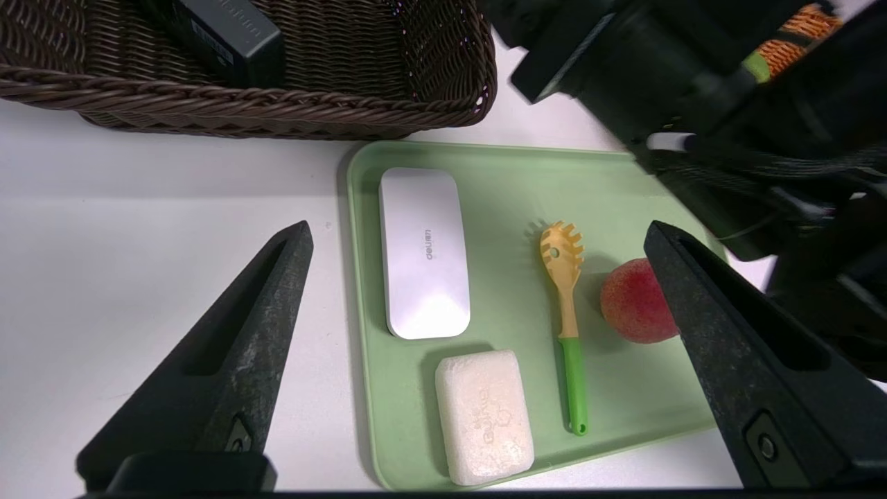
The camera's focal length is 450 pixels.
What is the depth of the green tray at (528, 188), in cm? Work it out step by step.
Physical size ≈ 27.4 cm
Edge pixels: (523, 148), (550, 468)
Size in pixels = √((550 − 523)² + (468 − 148)²) = 321 px
Depth = focal length × physical size ÷ size in pixels = 450 × 27.4 ÷ 321 = 38.4 cm
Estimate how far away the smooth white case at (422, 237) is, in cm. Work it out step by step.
Physical size ≈ 13.0 cm
Edge pixels: (418, 168), (430, 337)
Size in pixels = √((430 − 418)² + (337 − 168)²) = 169 px
Depth = focal length × physical size ÷ size in pixels = 450 × 13.0 ÷ 169 = 34.6 cm
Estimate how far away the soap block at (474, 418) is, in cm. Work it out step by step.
Physical size ≈ 6.2 cm
Edge pixels: (442, 424), (526, 410)
Size in pixels = √((526 − 442)² + (424 − 410)²) = 85 px
Depth = focal length × physical size ÷ size in pixels = 450 × 6.2 ÷ 85 = 32.8 cm
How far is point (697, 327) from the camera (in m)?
0.097
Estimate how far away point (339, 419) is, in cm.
30.8
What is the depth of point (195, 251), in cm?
30.9
